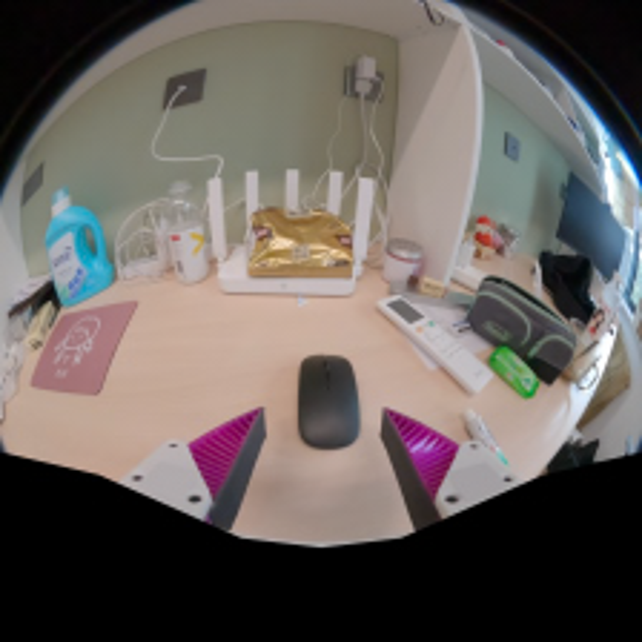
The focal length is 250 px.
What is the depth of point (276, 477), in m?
0.183
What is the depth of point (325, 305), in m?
0.380
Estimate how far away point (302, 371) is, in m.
0.257
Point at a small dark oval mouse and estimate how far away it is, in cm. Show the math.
Position in the image: (328, 399)
Edge pixels: (299, 402), (356, 402)
Size in the image = 356 - 299 = 57 px
Actual size ~ 5.3 cm
Depth = focal length * actual size / size in the image = 250 * 5.3 / 57 = 23.2 cm
